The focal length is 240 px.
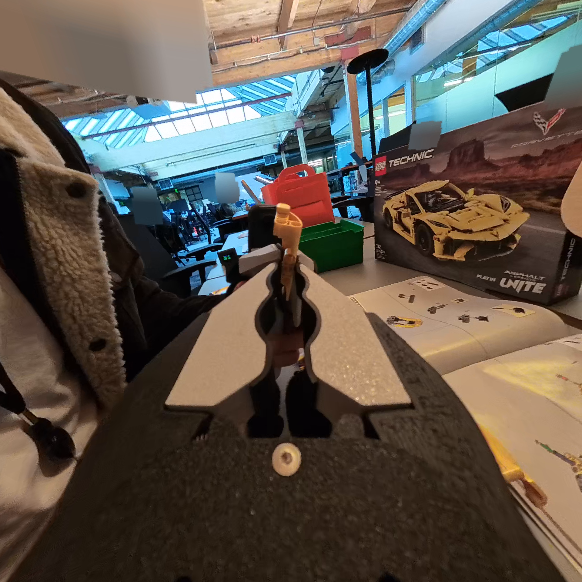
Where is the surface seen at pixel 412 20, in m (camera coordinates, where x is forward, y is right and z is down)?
(3.388, 1.685, -3.754)

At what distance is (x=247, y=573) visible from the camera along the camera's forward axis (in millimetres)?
37

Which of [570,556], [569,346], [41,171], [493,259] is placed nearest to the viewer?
[570,556]

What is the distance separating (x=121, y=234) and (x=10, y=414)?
22.5cm

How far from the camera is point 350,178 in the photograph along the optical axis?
14.167 ft

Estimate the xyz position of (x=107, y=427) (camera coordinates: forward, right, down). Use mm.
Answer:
(59, -44, 33)

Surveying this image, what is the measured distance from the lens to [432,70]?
4581 millimetres

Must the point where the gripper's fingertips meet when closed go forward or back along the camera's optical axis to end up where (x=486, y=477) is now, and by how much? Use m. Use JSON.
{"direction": "back", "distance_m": 0.102}

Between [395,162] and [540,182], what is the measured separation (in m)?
0.273

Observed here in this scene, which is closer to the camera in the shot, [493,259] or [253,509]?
[253,509]

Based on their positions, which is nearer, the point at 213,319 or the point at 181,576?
the point at 181,576

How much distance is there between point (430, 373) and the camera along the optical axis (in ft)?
0.235

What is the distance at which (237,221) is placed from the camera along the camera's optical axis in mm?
3338

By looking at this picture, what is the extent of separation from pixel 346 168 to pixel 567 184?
4.216m

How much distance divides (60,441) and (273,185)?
111.8cm

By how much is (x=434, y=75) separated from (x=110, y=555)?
6.709 meters

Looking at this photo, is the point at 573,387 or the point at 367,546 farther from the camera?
the point at 573,387

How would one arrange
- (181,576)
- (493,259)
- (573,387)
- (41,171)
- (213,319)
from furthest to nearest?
(493,259) → (573,387) → (41,171) → (213,319) → (181,576)

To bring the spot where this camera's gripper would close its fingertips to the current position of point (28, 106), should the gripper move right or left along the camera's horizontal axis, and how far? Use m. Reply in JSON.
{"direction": "left", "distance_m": 0.262}

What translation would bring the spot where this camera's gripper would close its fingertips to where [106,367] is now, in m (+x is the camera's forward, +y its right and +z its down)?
(0.108, -0.195, 0.097)

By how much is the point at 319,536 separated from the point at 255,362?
42 mm

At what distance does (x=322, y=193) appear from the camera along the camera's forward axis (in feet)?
3.834

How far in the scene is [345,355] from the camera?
0.078 m

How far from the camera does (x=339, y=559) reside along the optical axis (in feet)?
0.125

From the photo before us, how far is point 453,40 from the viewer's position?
12.450 ft

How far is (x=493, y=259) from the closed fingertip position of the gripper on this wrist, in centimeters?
41.5

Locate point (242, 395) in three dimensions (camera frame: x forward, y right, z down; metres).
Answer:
(0.067, -0.013, 0.029)
